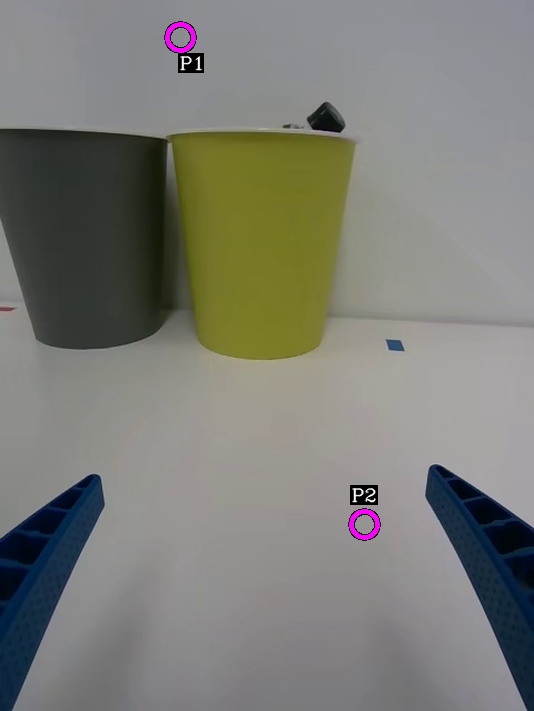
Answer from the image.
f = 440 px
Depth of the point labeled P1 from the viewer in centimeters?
Roughly 50.6 centimeters.
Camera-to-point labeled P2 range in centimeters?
26.3 centimeters.
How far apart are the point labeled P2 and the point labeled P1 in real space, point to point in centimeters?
Around 55.9 centimeters, point to point.
